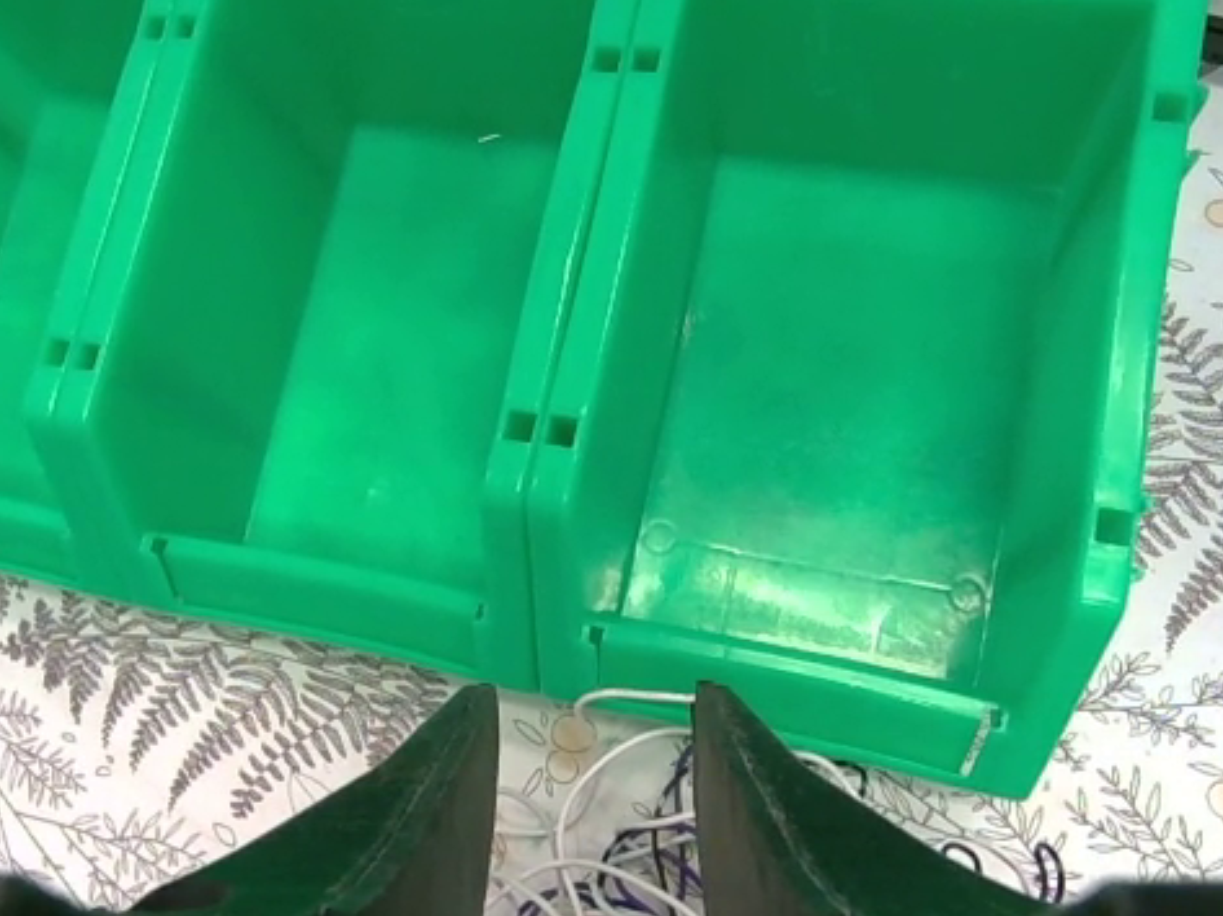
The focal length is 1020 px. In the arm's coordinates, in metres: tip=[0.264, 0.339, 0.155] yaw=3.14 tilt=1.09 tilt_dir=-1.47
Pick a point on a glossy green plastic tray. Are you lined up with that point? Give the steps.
Glossy green plastic tray: pixel (559, 322)
Going straight down, the gripper lands at: (699, 751)
Gap right in the picture ~ -0.019 m
Gap up in the picture ~ 0.089 m
Picture right, in the arm's axes = (cos(yaw), sin(yaw)) = (cos(3.14), sin(3.14)) = (-1.000, 0.002)
Picture up, in the arm's axes = (-sin(yaw), cos(yaw)) = (-0.002, -1.000)
Move = gap right * picture right + gap up * picture up = -0.019 * (-1.000, 0.002) + 0.089 * (-0.002, -1.000) = (0.019, -0.089) m
New position = tip + move = (0.264, 0.339) + (0.019, -0.089) = (0.283, 0.250) m
Distance to move = sqrt(0.019**2 + (-0.089)**2) = 0.091 m
Lined up (within 0.02 m)? 0.091 >= 0.02, so no
